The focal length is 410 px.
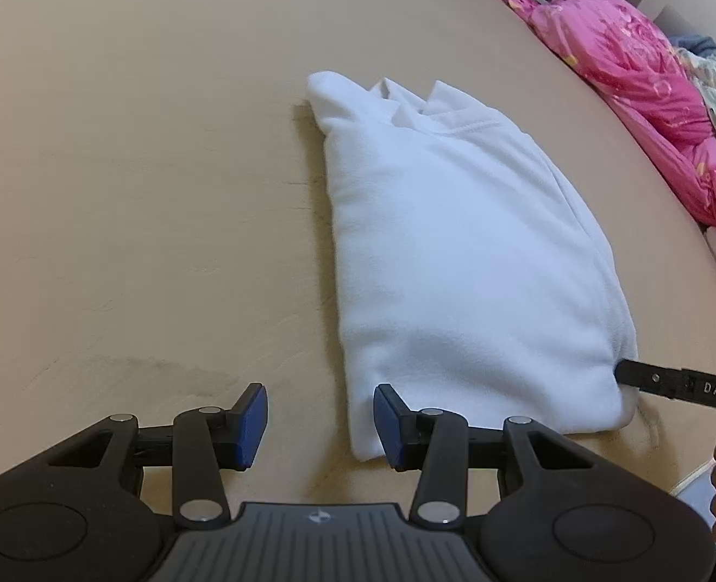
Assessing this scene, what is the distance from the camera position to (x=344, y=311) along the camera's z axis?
190mm

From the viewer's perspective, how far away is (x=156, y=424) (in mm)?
151

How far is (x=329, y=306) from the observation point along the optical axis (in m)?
0.22

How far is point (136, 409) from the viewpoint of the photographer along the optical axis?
151mm

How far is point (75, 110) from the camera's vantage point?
0.717 ft

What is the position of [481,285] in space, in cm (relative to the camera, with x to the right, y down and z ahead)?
(6.5, -0.3, 20.9)

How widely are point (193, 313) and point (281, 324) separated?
4.5 cm

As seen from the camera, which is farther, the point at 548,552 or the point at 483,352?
the point at 483,352

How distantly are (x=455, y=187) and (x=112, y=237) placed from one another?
201 mm

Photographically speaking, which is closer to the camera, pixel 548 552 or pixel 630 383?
pixel 548 552

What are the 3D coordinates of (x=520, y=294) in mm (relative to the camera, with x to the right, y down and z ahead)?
(93, 2, 220)

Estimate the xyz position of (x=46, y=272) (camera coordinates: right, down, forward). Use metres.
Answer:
(-0.157, -0.010, 0.162)

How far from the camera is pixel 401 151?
0.23 meters

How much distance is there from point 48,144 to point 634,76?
1.25 m

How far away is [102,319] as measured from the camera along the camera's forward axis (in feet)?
0.54

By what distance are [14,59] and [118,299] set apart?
29.2cm

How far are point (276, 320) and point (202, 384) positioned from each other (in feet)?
0.17

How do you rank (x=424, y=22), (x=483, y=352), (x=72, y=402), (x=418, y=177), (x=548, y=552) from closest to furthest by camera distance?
(x=548, y=552)
(x=72, y=402)
(x=483, y=352)
(x=418, y=177)
(x=424, y=22)

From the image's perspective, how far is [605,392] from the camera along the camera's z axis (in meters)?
0.23

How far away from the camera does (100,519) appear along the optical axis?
0.05 metres

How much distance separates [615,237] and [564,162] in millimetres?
122

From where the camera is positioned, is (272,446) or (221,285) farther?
(221,285)

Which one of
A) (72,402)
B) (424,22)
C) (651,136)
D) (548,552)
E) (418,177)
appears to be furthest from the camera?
(651,136)
